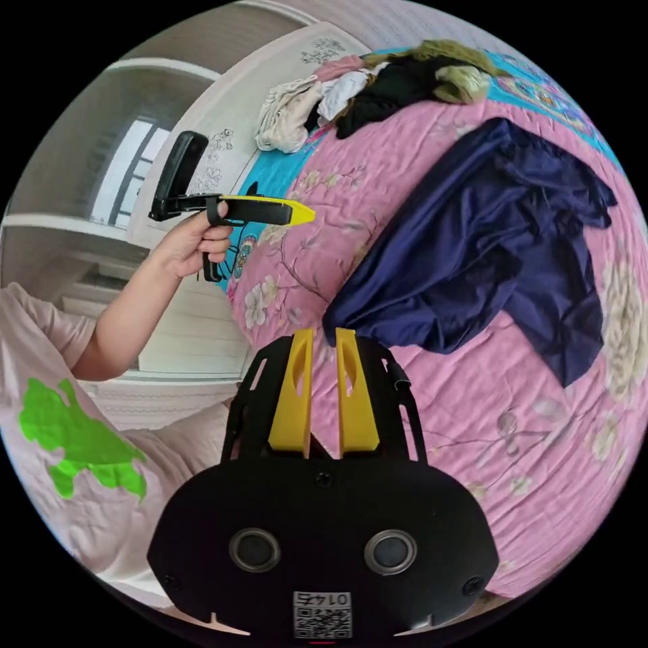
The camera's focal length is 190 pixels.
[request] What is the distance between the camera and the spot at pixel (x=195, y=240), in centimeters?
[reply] About 19.4 cm
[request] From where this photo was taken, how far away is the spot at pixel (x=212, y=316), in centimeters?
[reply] About 127.4 cm
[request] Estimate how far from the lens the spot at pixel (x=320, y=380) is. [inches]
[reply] About 12.4 in
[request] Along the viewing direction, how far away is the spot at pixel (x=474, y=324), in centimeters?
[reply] About 18.0 cm
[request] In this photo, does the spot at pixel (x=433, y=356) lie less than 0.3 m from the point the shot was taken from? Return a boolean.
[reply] True
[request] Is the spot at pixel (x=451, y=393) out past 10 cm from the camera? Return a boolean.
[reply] True
